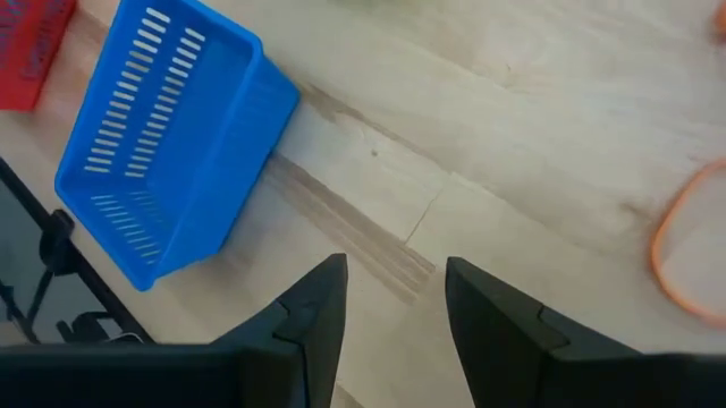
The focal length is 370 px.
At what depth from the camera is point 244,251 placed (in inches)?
9.66

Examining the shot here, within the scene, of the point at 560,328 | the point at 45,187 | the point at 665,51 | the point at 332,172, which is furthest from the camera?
the point at 45,187

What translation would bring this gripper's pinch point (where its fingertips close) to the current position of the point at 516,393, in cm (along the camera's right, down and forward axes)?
(1.7, 1.6, -4.3)

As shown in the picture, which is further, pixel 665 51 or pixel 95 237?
pixel 95 237

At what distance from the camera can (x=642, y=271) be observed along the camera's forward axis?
15.5 cm

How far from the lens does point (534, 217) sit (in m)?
0.17

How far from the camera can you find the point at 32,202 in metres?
0.36

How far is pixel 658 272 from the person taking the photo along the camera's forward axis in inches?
6.00

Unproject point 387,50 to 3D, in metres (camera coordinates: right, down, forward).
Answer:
(0.013, -0.087, 0.204)

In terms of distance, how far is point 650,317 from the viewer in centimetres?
15.3

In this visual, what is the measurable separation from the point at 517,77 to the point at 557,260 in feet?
0.29

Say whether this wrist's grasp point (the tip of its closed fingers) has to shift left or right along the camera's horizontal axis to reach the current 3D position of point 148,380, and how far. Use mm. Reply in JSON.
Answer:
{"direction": "left", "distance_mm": 31}

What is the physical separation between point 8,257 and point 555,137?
509mm

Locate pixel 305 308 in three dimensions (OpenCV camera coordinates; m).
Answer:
(-0.011, 0.020, 0.070)

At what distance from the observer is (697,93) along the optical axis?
0.484 ft

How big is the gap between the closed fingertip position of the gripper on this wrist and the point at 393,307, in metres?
0.10

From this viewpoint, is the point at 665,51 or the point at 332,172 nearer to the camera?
the point at 665,51

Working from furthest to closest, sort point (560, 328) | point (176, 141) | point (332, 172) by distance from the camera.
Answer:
1. point (176, 141)
2. point (332, 172)
3. point (560, 328)

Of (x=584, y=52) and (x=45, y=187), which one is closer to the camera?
(x=584, y=52)

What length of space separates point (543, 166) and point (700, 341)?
93 millimetres

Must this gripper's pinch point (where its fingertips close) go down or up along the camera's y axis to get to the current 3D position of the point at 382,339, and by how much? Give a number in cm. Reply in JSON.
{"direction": "down", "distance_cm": 5.6}

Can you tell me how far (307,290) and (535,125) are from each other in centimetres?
14.4

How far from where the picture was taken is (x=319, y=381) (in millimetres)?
70

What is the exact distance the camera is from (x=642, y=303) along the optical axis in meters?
0.15

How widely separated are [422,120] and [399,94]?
20 mm

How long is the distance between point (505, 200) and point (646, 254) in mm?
61

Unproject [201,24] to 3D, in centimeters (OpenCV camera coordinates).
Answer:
(-10.5, -11.8, 23.5)
